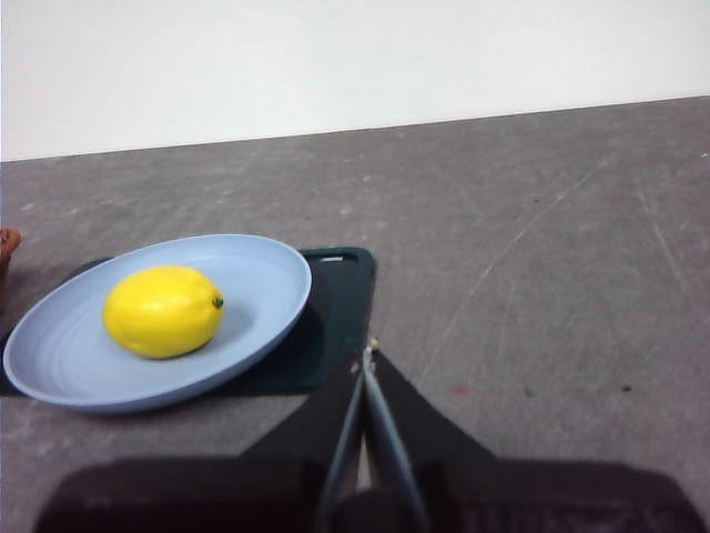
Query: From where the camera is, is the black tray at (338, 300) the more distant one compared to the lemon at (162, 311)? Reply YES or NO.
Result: YES
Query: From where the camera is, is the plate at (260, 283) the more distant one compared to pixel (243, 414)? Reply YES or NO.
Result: YES
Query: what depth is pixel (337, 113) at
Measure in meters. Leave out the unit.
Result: 0.741
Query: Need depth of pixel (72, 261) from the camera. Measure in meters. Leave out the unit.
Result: 0.485
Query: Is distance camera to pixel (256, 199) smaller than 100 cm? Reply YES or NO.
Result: YES
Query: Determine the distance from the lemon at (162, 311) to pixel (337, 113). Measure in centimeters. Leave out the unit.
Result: 51.0
